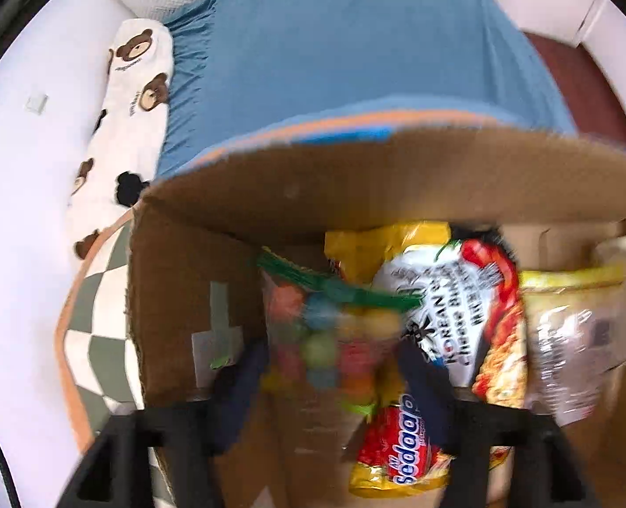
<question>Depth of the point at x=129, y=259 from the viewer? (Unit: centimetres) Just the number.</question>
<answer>7.7</answer>
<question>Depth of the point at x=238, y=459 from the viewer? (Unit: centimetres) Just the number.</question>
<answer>11.2</answer>
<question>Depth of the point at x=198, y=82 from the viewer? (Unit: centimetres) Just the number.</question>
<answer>69.1</answer>
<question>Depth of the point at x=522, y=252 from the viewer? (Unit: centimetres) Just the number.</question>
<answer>14.7</answer>
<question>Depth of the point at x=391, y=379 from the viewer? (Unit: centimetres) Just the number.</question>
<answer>12.1</answer>
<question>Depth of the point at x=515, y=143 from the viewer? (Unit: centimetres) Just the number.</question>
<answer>6.4</answer>
